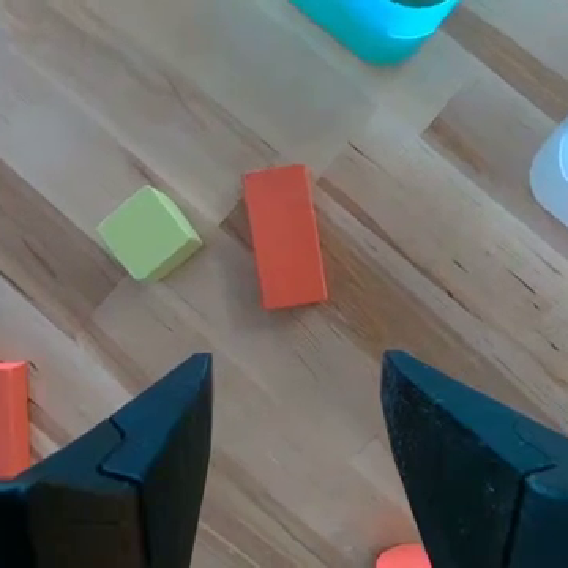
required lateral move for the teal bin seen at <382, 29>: right
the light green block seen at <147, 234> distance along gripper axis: 4.4 in
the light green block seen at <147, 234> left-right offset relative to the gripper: left: 2.2 in
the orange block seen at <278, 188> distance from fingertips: 5.2 in
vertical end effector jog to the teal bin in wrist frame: up: 3.1 in
